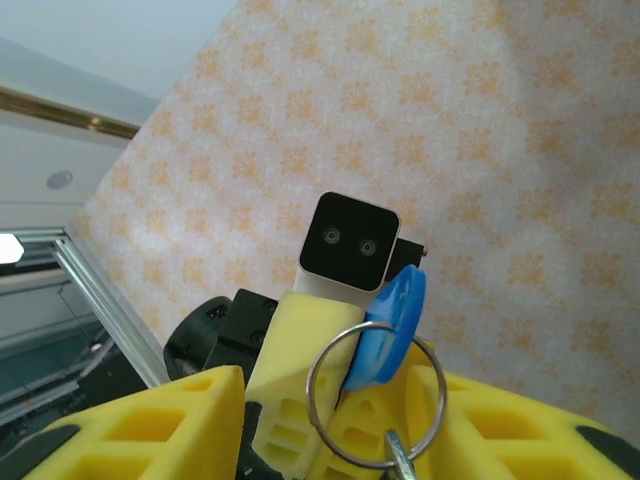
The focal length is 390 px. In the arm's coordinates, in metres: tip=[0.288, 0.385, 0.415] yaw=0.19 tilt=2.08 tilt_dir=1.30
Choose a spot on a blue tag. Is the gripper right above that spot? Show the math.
Blue tag: at (381, 352)
Going straight down, the gripper lands at: (325, 383)
Gap right in the image ≈ 0.013 m
Gap up in the image ≈ -0.027 m (measured in the arm's xy plane; from this camera angle, the point appears above the landing spot)
Image right, in the arm's axes = (cos(yaw), sin(yaw)) = (cos(0.19), sin(0.19)) = (0.982, 0.189)
Image up, in the arm's axes = (-sin(yaw), cos(yaw)) = (-0.189, 0.982)
Move = gap right · image right + gap up · image up = 0.013 · (0.982, 0.189) + (-0.027) · (-0.189, 0.982) = (0.018, -0.024) m
New position = tip + move = (0.288, 0.385) + (0.018, -0.024) = (0.306, 0.361) m
Distance to move = √(0.018² + (-0.024)²) = 0.030 m
Lined up (within 0.02 m)? 0.030 ≥ 0.02, so no
